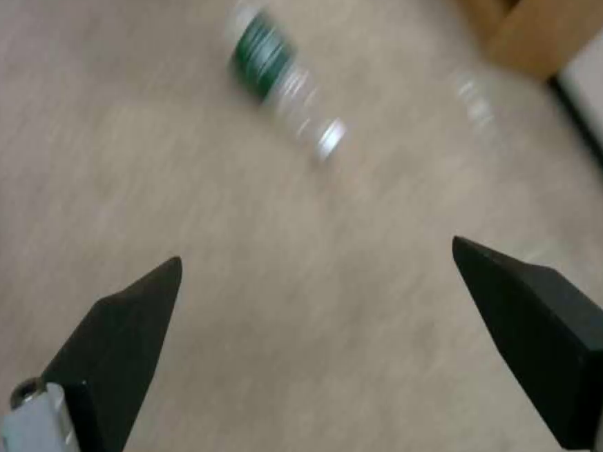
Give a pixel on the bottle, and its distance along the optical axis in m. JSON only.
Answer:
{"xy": [277, 90], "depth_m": 0.404}

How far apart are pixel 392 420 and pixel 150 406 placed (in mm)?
206

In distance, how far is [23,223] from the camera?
0.764 feet

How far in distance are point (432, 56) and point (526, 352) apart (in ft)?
2.077

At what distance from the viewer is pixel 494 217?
1.710 feet

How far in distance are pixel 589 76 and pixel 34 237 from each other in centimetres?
122.4

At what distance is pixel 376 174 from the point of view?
1.419ft

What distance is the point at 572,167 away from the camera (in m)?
0.746

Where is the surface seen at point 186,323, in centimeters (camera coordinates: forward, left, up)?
(26.0, 8.9, -5.6)

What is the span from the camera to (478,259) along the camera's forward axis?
114 millimetres

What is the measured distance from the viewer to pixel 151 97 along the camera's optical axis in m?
0.321

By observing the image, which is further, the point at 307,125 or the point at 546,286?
the point at 307,125

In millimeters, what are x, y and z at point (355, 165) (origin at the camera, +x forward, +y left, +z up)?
(420, -66, 56)

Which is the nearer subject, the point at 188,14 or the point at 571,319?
the point at 571,319

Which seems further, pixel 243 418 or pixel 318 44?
pixel 318 44

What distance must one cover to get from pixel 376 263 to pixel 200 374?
0.205 meters

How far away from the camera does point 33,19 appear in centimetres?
29.4

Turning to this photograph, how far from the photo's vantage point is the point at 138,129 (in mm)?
302
